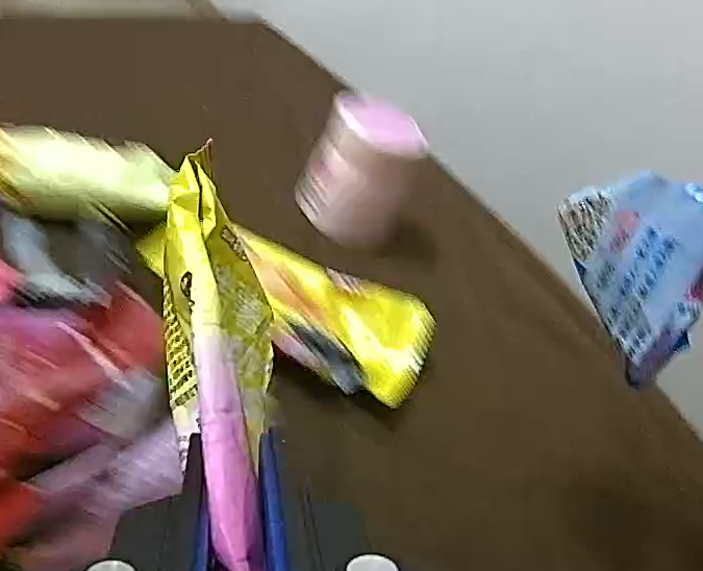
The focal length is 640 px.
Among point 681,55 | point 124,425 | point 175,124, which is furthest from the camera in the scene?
point 681,55

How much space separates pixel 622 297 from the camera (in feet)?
0.609

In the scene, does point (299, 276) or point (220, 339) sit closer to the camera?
point (220, 339)

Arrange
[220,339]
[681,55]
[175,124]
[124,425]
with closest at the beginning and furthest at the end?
[220,339] < [124,425] < [175,124] < [681,55]

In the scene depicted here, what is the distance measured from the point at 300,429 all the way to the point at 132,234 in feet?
0.401

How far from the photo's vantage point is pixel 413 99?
3.526 feet

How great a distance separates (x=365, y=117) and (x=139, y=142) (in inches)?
5.27

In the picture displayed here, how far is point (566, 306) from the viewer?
40.2cm

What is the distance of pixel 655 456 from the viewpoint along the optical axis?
1.067 feet

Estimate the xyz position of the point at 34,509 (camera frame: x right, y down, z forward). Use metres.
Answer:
(-0.089, 0.065, 0.159)

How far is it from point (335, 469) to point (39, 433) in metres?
0.115

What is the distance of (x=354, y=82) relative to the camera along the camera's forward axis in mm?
1196

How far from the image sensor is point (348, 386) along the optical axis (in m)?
0.258

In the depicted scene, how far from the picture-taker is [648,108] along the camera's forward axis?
72.0 centimetres

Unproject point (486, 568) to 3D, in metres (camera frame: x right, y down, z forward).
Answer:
(0.058, 0.111, 0.234)

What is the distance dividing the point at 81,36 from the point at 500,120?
658 millimetres

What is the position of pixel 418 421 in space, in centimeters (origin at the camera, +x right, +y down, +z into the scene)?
(3.1, 5.9, 27.8)

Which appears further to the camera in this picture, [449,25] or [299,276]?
[449,25]

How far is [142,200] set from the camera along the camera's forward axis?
0.286 meters

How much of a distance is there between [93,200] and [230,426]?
21.0cm

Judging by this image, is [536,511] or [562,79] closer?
[536,511]

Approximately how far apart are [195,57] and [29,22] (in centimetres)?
13.8

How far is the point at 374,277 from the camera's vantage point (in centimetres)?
34.5
